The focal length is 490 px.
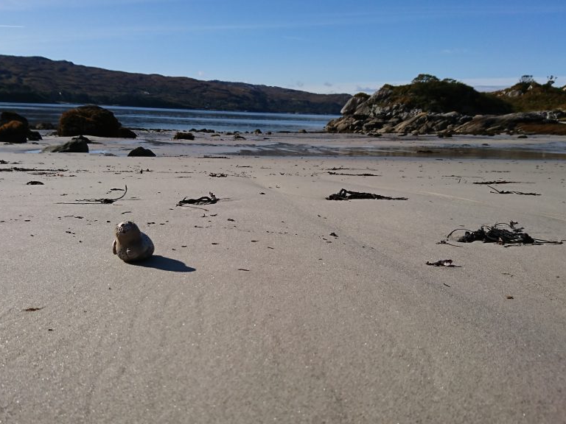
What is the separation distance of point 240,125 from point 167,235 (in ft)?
139

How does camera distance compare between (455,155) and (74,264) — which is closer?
(74,264)

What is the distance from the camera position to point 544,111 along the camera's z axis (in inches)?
1917

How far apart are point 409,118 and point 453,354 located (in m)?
44.5

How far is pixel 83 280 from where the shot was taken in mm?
2491

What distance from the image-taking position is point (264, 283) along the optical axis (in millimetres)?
2616

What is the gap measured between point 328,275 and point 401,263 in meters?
0.66

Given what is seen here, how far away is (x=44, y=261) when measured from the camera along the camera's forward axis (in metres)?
2.76

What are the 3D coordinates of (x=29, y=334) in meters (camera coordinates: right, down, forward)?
(-0.99, 0.48, 1.91)

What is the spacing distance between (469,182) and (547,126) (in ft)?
99.5

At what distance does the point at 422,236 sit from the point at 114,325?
2709 millimetres

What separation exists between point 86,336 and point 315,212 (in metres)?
3.15

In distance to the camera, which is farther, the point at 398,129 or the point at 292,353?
the point at 398,129

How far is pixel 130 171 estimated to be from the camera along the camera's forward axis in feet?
27.6

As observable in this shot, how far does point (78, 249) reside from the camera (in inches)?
120

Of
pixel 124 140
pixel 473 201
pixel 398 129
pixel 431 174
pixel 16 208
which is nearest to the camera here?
pixel 16 208

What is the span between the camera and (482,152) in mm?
18690

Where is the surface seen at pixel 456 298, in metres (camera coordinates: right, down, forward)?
(0.89, 0.45, 2.54)

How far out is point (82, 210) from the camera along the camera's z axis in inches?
172

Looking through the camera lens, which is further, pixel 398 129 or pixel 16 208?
pixel 398 129

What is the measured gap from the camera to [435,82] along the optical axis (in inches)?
2188

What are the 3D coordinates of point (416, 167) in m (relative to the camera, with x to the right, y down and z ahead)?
(3.15, -1.05, 11.63)

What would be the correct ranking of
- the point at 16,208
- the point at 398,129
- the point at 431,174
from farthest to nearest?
the point at 398,129, the point at 431,174, the point at 16,208
